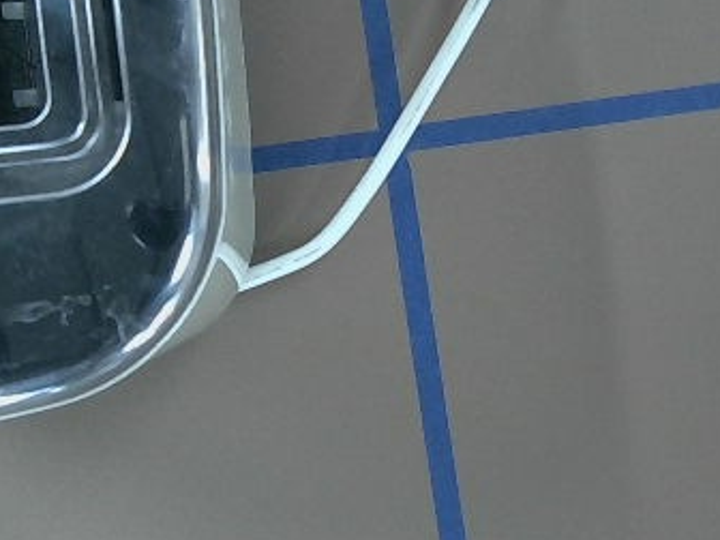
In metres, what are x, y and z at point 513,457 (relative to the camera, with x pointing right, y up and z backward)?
(0.058, -0.072, -0.382)

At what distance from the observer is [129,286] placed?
0.193 meters

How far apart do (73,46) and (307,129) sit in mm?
189

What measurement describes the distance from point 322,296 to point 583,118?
0.122 metres

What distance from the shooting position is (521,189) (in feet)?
1.254

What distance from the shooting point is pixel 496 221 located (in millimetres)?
382

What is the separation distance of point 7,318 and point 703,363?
0.920ft

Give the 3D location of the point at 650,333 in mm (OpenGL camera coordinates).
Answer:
(112, -24, -385)

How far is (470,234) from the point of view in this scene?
0.381m

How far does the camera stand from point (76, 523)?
37.2cm

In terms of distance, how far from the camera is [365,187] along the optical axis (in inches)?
14.82

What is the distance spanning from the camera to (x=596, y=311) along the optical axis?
384mm

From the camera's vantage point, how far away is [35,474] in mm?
372

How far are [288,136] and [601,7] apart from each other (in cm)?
13.1

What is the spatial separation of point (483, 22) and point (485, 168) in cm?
5.6

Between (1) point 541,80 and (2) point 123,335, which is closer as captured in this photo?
(2) point 123,335

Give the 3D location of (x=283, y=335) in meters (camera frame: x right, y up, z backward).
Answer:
(-0.029, -0.025, -0.377)

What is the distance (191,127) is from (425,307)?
0.199 meters

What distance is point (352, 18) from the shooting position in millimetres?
379

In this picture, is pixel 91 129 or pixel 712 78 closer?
pixel 91 129

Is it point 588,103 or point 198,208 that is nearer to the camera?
point 198,208
